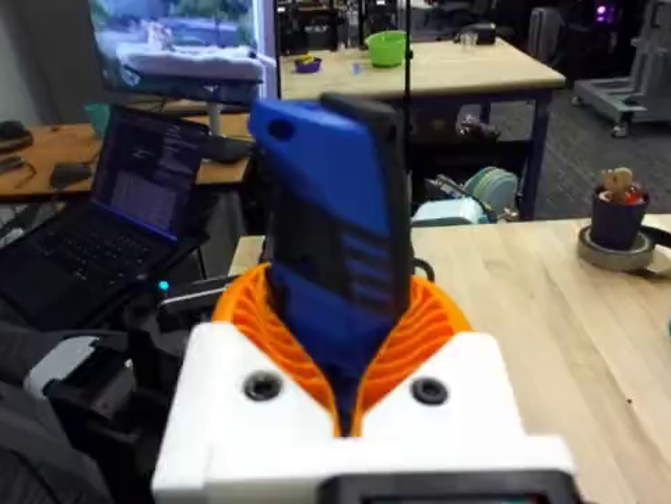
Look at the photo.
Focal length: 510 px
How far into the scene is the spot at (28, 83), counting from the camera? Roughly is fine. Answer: 302 centimetres
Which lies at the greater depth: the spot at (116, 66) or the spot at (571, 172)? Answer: the spot at (571, 172)
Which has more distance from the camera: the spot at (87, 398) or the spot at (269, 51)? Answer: the spot at (269, 51)
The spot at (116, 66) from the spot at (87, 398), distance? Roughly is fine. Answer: 145 centimetres
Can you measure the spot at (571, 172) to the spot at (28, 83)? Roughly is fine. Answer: 323 centimetres
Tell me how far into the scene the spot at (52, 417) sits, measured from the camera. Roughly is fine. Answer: 37 centimetres
